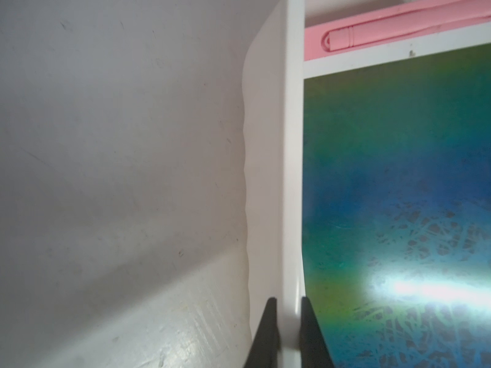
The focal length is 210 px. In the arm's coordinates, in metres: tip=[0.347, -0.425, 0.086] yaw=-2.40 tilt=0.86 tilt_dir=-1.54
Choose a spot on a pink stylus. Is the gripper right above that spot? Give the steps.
Pink stylus: pixel (380, 35)
Spot straight below the gripper: (222, 282)
Gap right in the image ≈ 0.040 m
Gap up in the image ≈ 0.127 m
Image right, in the arm's axes = (cos(yaw), sin(yaw)) = (cos(-2.40), sin(-2.40)) = (-0.737, -0.675)
Image up, in the arm's axes = (-sin(yaw), cos(yaw)) = (0.675, -0.737)
Move = gap right × image right + gap up × image up = 0.040 × (-0.737, -0.675) + 0.127 × (0.675, -0.737) = (0.056, -0.121) m
Target = tip + move = (0.347, -0.425) + (0.056, -0.121) = (0.403, -0.546) m
Distance to move = √(0.056² + (-0.121)²) = 0.133 m
Lined up (within 0.02 m)? 0.133 ≥ 0.02, so no
